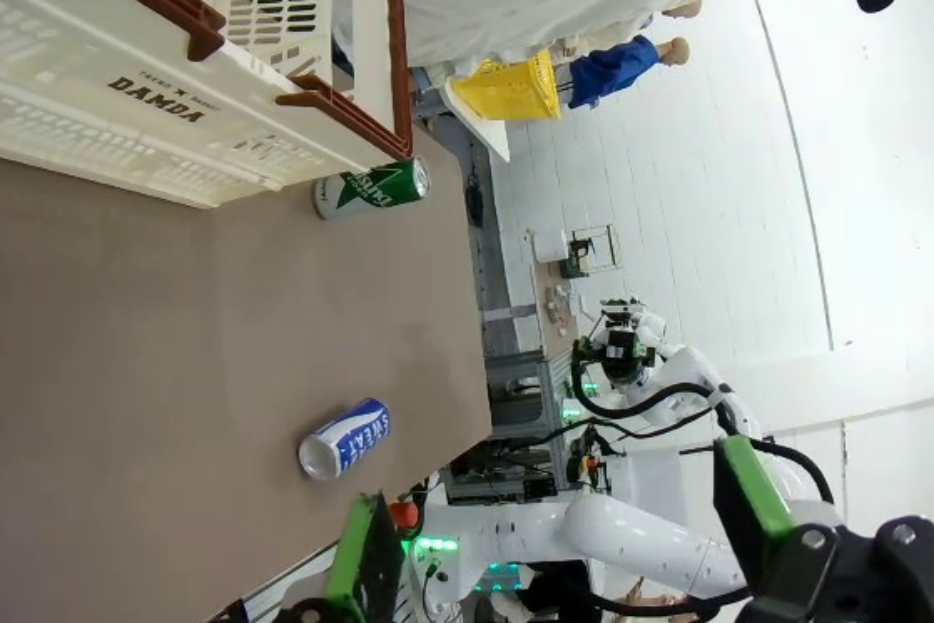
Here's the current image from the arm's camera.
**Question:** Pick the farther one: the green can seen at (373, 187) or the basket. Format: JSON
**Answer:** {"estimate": "green can"}

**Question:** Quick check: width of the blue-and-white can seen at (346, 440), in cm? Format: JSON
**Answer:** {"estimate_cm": 5.3}

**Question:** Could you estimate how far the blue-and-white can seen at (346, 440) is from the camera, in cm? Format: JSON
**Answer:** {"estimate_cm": 61.1}

